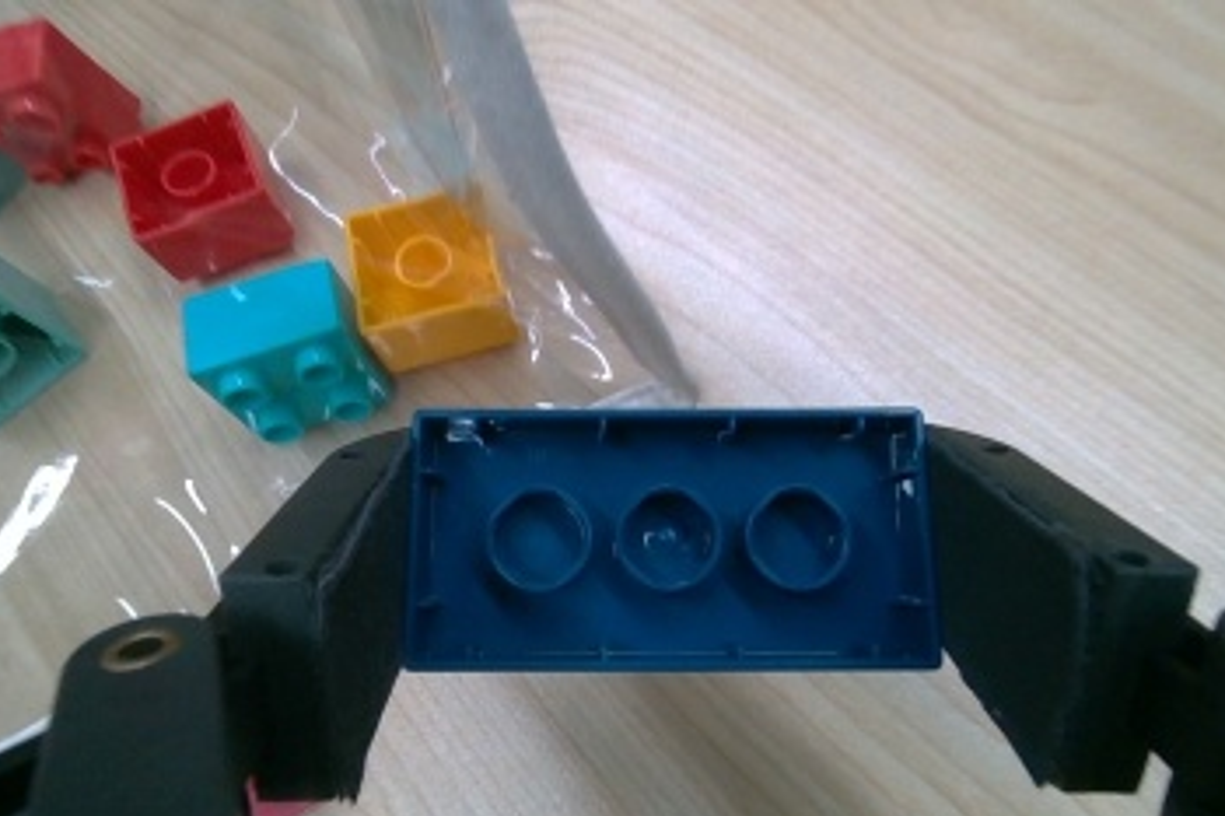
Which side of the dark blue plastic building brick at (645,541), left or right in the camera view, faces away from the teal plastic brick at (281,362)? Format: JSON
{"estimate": "right"}
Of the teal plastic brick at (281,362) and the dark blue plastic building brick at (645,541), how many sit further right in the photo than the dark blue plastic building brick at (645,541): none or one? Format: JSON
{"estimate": "none"}
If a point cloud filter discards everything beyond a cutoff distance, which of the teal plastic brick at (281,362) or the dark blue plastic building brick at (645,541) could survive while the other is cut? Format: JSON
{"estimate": "the dark blue plastic building brick"}
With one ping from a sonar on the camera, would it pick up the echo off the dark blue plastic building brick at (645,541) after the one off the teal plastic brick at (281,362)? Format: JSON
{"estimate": "no"}
